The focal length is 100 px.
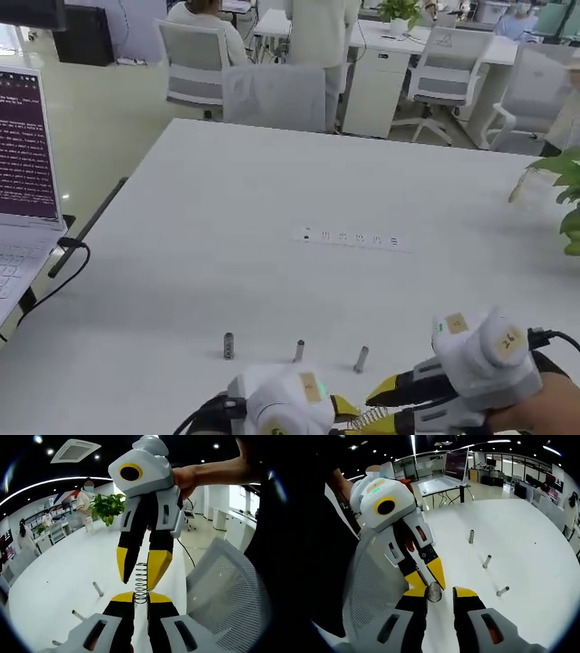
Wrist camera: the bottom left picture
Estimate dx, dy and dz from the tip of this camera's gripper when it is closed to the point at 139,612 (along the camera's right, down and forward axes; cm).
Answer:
(-1.2, 10.5, 9.2)

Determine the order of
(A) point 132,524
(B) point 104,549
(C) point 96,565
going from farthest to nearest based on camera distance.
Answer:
(B) point 104,549 > (C) point 96,565 > (A) point 132,524

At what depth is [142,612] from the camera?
20.5 centimetres

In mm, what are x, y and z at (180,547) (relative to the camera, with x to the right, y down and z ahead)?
(191, -3, 457)

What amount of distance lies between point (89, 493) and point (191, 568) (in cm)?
213.3

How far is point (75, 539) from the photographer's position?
75.7cm

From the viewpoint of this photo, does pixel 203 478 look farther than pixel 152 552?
Yes

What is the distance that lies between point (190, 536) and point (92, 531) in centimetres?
240.6

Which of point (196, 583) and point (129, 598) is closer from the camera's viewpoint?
point (129, 598)

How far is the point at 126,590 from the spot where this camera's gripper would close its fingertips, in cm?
18.1

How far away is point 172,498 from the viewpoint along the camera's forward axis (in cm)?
10.0

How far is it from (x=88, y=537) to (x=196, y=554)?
186.6cm

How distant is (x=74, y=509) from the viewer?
12.754 ft

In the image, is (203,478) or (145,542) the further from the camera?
(145,542)

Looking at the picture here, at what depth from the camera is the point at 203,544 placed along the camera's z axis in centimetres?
200.7

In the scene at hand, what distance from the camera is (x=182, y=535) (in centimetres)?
250.5

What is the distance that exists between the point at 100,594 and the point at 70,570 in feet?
0.816

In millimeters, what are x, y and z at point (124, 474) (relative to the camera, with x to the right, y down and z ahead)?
(-22, -88, 87)

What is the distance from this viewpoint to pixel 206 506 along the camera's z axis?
3.646 meters

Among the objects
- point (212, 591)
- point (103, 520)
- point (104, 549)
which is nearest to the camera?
point (212, 591)

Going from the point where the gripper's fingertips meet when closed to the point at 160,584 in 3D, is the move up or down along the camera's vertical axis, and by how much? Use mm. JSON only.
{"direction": "down", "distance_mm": 54}

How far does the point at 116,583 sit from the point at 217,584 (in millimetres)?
309

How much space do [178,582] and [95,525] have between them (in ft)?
3.741

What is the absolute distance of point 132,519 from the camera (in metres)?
0.127

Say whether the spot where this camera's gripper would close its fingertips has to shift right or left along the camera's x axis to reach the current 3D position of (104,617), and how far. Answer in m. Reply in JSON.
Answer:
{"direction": "left", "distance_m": 0.031}

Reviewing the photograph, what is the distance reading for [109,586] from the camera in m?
0.286

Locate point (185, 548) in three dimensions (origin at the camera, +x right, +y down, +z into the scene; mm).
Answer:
(952, -3, 1959)
